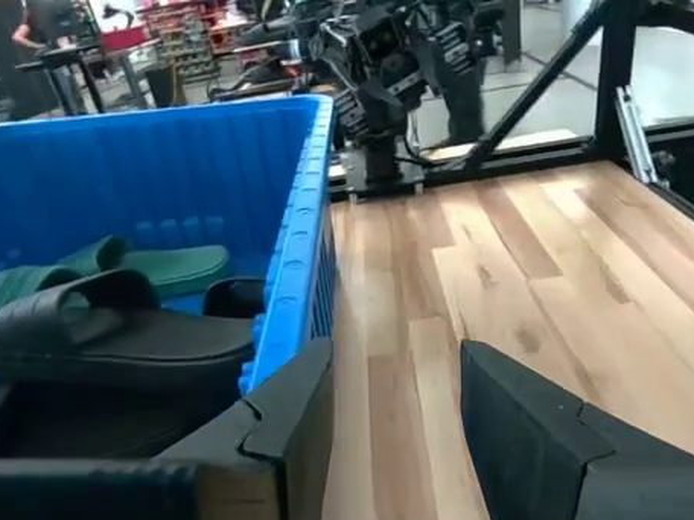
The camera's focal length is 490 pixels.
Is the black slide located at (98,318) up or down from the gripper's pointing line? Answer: down
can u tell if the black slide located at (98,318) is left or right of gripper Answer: left
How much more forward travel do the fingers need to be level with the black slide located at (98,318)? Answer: 26.0cm
